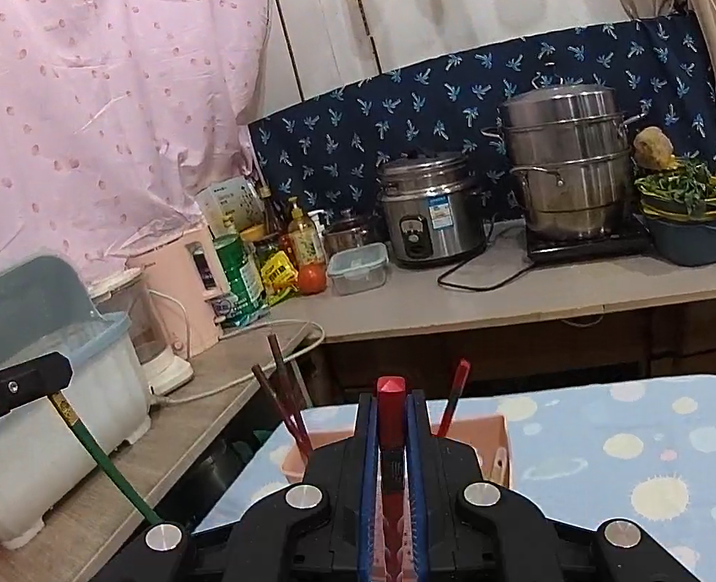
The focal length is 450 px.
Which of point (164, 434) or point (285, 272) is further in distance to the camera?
point (285, 272)

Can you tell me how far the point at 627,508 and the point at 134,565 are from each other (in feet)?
1.460

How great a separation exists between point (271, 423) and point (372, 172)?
32.44 inches

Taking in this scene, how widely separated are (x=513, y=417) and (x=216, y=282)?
2.137ft

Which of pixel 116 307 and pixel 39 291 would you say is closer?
pixel 39 291

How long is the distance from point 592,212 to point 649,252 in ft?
0.514

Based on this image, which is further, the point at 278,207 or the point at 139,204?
the point at 278,207

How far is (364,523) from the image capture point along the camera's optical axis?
73 millimetres

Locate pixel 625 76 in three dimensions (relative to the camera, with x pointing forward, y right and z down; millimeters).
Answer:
(990, 725, -602)

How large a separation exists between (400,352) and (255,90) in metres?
1.084

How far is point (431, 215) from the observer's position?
104.8 centimetres

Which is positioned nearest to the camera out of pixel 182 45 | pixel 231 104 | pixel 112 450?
pixel 112 450

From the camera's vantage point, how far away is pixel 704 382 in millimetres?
460

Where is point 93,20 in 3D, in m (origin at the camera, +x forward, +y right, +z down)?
(0.846, -0.680, -0.675)

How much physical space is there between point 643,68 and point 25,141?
1497mm

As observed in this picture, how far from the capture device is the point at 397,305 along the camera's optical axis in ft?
3.105

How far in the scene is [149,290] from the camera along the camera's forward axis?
0.829 meters

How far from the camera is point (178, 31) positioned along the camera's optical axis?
3.546ft

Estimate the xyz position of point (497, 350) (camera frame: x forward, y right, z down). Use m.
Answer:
(0.902, 0.287, 0.124)

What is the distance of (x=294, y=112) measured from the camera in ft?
4.477

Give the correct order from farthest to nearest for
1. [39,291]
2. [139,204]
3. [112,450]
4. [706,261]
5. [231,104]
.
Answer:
1. [231,104]
2. [139,204]
3. [706,261]
4. [39,291]
5. [112,450]

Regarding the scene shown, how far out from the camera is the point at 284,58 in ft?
4.606

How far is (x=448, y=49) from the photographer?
4.042ft
